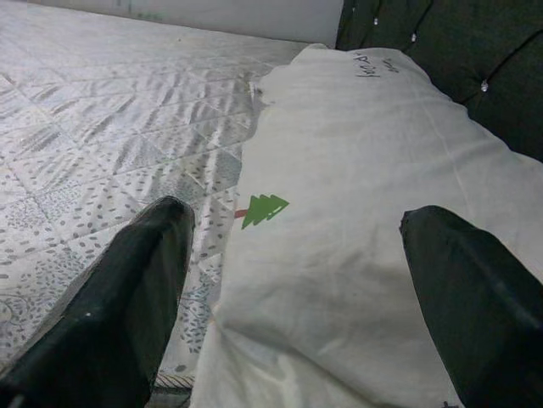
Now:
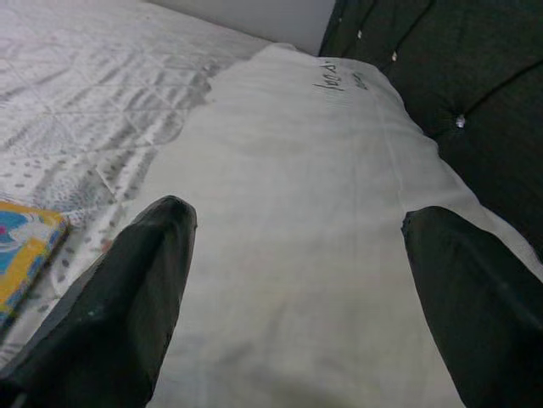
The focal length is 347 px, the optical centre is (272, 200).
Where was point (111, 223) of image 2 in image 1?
[211, 209]
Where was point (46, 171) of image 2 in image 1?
[153, 177]
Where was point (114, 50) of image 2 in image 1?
[163, 74]
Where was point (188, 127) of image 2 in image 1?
[263, 125]
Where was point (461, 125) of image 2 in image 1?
[485, 89]
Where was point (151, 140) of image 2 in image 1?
[218, 144]
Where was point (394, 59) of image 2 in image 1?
[413, 40]
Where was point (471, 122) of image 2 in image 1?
[493, 85]
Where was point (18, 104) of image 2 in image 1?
[113, 130]
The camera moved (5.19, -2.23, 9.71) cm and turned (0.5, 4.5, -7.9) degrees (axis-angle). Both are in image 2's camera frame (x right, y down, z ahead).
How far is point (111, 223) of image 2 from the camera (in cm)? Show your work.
Same point in image 1: (211, 209)
Lens distortion: small
Without the rotation = (211, 209) rotated by (-0.5, -4.5, 7.9) degrees = (182, 202)
Shift in x = 182 - 111 = 71 px
Pixels from centre = 182 - 272 = -90 px
Depth = (focal length × move right - pixels from centre × move ahead) / shift = (347 × 5.19 - (-90) × 9.71) / 71 = (1800.93 - (-873.9)) / 71 = 2674.83 / 71 = 37.7 cm
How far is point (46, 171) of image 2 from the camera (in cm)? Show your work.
Same point in image 1: (153, 177)
Lens distortion: small
Without the rotation = (153, 177) rotated by (-0.5, -4.5, 7.9) degrees = (126, 161)
Shift in x = 126 - 46 = 80 px
Pixels from centre = 126 - 272 = -146 px
Depth = (focal length × move right - pixels from centre × move ahead) / shift = (347 × 5.19 - (-146) × 9.71) / 80 = (1800.93 - (-1417.66)) / 80 = 3218.59 / 80 = 40.2 cm
